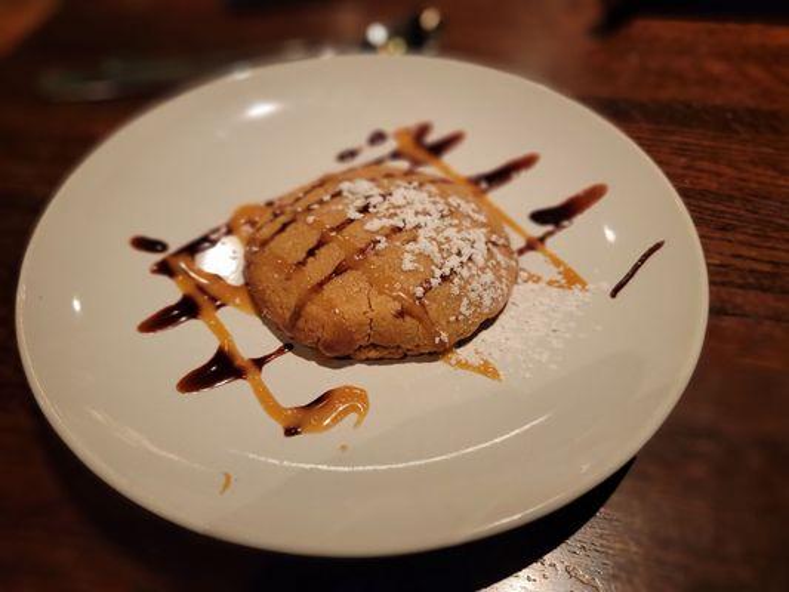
Question: How wide does the white ceramic plate seen at [419, 412] measure?
A. 14.2 cm B. 24.1 cm
Answer: B

Question: From end to end, how long is the dessert on plate seen at [381, 265]?
A. 10.1 cm B. 1.7 cm C. 5.6 cm D. 3.1 cm
Answer: A

Question: Work out how far the white ceramic plate seen at [419, 412] is from the camera's viewpoint.
A. 31.7 cm B. 64.9 cm
Answer: A

Question: i need the depth for the dessert on plate seen at [381, 265]
A. 57.1 cm B. 34.2 cm
Answer: B

